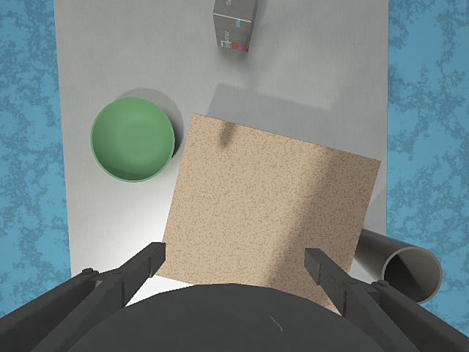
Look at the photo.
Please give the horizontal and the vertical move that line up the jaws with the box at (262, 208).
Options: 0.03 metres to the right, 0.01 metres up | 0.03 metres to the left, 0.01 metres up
0.03 metres to the right, 0.01 metres up
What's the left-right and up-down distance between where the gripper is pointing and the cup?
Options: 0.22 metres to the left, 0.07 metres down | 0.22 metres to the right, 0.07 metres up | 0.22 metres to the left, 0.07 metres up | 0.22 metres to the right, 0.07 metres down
0.22 metres to the right, 0.07 metres down
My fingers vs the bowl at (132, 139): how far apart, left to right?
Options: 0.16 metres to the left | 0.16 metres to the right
0.16 metres to the left
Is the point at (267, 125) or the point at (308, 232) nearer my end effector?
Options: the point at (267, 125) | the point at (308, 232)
the point at (308, 232)
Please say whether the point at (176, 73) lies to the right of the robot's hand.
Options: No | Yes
No
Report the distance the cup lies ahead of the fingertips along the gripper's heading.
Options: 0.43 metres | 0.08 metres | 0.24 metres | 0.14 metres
0.14 metres
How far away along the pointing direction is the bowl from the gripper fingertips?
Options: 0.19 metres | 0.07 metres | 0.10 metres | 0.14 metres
0.19 metres
